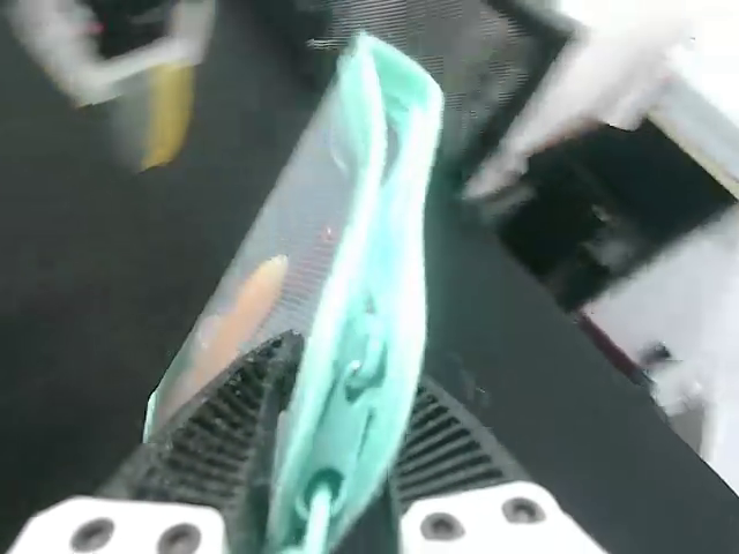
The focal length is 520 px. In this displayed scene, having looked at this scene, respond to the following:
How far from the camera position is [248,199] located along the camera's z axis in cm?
40.7

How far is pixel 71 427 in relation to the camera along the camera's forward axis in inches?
9.92

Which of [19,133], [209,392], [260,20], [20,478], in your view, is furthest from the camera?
[260,20]

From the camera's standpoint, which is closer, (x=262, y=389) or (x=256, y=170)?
(x=262, y=389)

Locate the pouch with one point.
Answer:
(348, 242)

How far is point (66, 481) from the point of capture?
0.237m

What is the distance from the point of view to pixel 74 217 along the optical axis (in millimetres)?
325

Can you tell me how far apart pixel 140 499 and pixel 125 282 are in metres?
0.259

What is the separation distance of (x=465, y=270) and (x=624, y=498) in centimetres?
21.5

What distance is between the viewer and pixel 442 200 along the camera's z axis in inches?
21.13

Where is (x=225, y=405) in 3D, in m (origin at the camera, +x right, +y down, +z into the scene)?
(-0.026, 0.026, 0.100)

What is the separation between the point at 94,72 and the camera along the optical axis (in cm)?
17.4

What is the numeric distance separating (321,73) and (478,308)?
31.9cm

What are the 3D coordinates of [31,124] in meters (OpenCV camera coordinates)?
(-0.223, -0.098, 0.354)

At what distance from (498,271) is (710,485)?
0.824ft

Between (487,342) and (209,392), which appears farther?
(487,342)

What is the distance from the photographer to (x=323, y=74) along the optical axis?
583 mm

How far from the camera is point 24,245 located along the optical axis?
29.9cm
